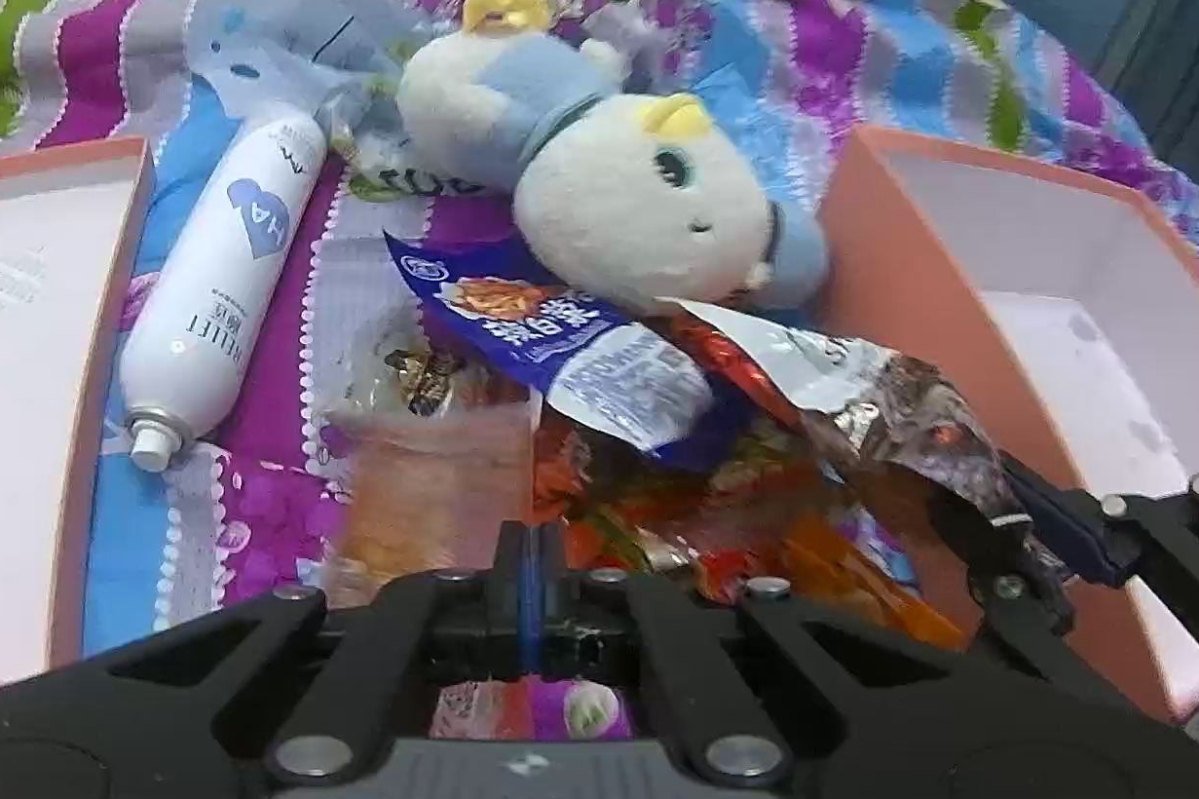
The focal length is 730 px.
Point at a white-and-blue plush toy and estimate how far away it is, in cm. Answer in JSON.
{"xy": [638, 204], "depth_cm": 34.1}
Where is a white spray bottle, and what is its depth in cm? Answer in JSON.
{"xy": [194, 335], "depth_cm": 29.9}
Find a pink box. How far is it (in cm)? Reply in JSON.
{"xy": [1081, 326], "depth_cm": 47.4}
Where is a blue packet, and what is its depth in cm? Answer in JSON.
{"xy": [606, 370], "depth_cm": 31.8}
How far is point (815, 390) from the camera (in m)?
0.228
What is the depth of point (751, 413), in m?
0.351
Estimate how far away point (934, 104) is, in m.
0.636
